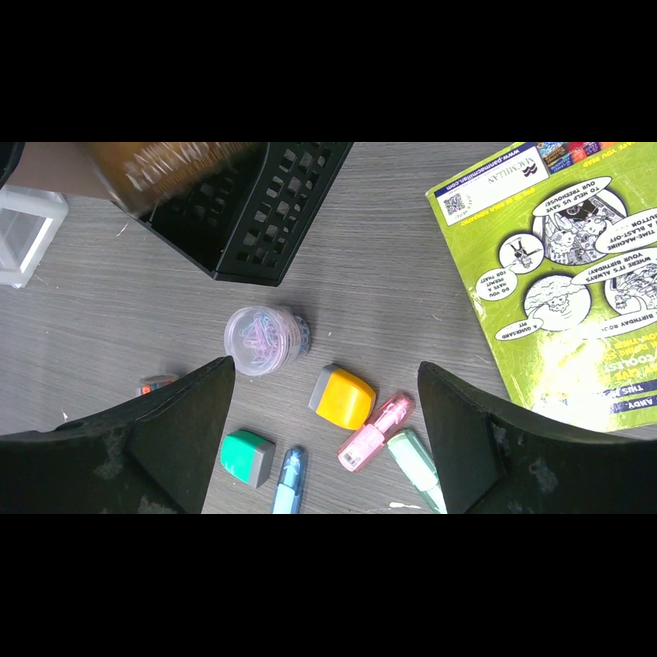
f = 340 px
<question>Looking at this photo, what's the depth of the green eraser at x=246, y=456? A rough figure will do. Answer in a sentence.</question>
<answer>The depth of the green eraser at x=246, y=456 is 33 centimeters.</answer>
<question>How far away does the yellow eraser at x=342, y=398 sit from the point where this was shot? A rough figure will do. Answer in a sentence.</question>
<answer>The scene depth at the yellow eraser at x=342, y=398 is 29 centimeters.</answer>
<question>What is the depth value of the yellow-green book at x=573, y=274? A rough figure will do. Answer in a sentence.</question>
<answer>The yellow-green book at x=573, y=274 appears at a camera distance of 21 centimeters.</answer>
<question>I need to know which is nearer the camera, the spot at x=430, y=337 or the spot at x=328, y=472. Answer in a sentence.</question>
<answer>The spot at x=430, y=337 and the spot at x=328, y=472 differ in depth, and the closer of them is the spot at x=430, y=337.</answer>
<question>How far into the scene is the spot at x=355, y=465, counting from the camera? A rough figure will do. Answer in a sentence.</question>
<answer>From the lens, the spot at x=355, y=465 is about 29 centimeters away.</answer>
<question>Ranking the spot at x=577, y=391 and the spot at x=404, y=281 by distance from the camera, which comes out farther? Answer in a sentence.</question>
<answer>Between the spot at x=577, y=391 and the spot at x=404, y=281, the one lying at greater depth is the spot at x=404, y=281.</answer>
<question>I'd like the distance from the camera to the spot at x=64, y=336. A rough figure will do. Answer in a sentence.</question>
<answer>From the viewpoint of this photo, the spot at x=64, y=336 is 48 centimeters away.</answer>
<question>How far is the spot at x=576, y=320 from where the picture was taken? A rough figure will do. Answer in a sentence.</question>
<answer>The spot at x=576, y=320 has a depth from the camera of 21 centimeters.</answer>
